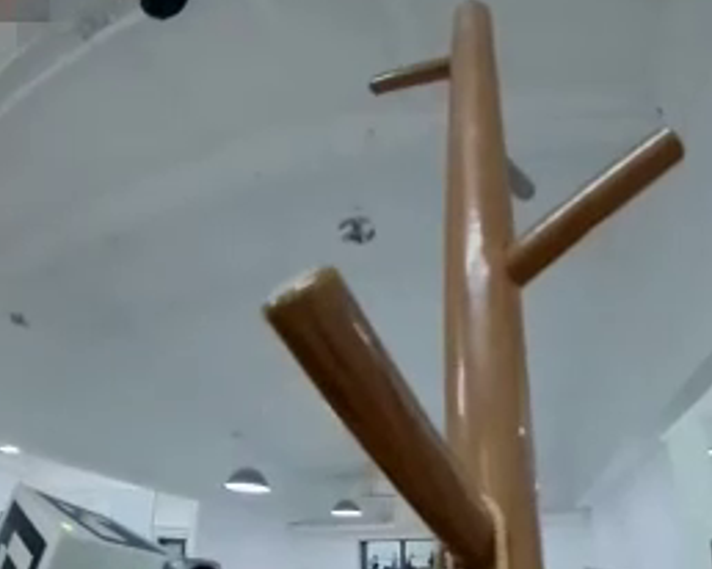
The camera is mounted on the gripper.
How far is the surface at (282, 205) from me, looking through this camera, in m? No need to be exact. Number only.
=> 3.20
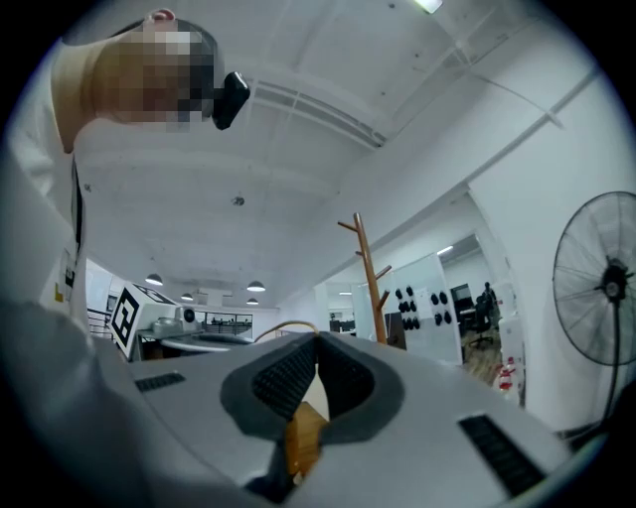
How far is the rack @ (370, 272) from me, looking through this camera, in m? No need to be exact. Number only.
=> 0.54
